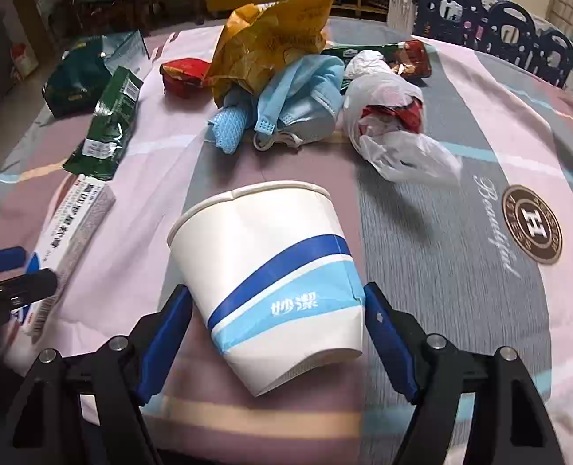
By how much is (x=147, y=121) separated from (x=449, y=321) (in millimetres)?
314

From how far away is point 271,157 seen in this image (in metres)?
0.20

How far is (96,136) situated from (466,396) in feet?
1.14

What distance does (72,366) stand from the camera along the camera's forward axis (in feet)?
0.19

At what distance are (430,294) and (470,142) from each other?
0.17 metres

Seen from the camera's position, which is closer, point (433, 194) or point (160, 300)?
point (160, 300)

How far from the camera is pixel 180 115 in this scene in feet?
0.78

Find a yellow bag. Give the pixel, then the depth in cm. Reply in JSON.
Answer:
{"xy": [269, 44], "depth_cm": 16.4}

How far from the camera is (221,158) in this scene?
0.21 m

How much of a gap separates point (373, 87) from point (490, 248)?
0.478 ft

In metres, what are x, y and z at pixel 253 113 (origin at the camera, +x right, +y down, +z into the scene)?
(-0.025, -0.092, 0.196)

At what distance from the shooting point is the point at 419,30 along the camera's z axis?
3.131 ft

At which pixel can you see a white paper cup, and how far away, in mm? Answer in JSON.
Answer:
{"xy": [269, 279], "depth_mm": 101}

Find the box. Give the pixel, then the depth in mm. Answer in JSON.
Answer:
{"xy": [74, 226], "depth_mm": 154}

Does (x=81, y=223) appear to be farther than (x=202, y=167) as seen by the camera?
No

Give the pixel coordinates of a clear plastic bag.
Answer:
(394, 134)

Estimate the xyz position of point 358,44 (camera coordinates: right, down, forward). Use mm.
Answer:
(104, -264, 309)

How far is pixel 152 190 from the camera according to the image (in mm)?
193

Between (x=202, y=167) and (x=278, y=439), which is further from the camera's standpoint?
(x=202, y=167)

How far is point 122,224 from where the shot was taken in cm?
17.9

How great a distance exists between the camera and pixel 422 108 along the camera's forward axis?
0.16 metres
